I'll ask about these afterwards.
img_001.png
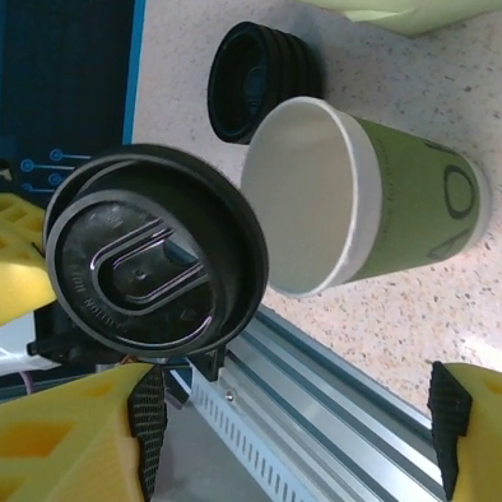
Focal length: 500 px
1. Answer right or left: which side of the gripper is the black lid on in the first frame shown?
left
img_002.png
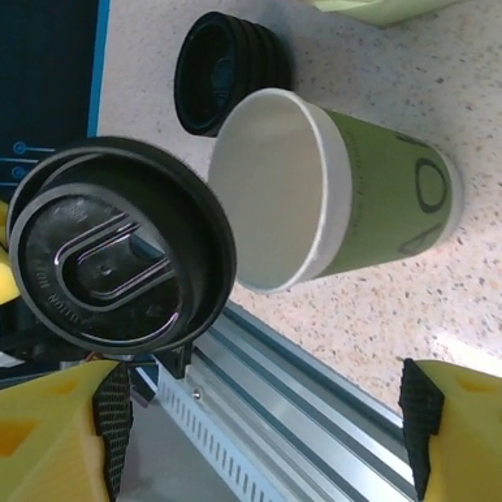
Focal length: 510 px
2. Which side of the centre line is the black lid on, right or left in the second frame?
left
